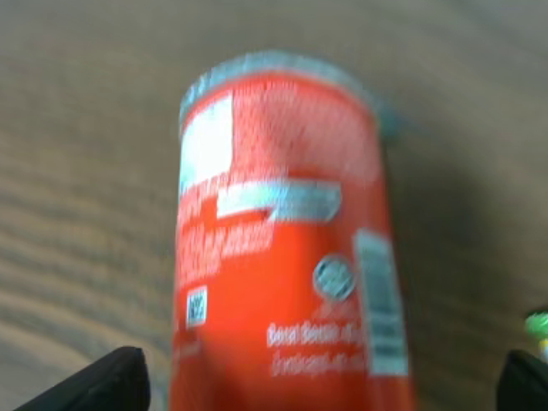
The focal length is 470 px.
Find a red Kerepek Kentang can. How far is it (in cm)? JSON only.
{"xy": [290, 347], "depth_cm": 10.3}
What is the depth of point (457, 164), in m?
0.214
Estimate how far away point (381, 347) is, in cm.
11.3
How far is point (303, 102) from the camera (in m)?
0.133
